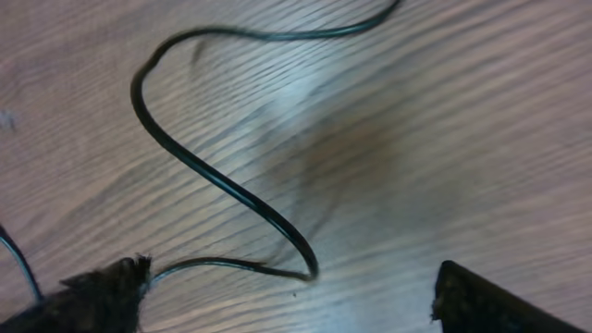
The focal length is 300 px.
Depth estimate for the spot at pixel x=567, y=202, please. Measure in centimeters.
18.9 centimeters
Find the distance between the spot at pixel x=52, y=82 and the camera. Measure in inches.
8.3 inches
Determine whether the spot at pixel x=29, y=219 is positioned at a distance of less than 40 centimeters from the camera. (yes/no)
Yes
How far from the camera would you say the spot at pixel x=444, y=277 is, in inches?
3.6 inches
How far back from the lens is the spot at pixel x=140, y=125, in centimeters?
20.9 centimeters
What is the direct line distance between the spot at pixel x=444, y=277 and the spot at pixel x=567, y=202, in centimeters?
16.2 centimeters
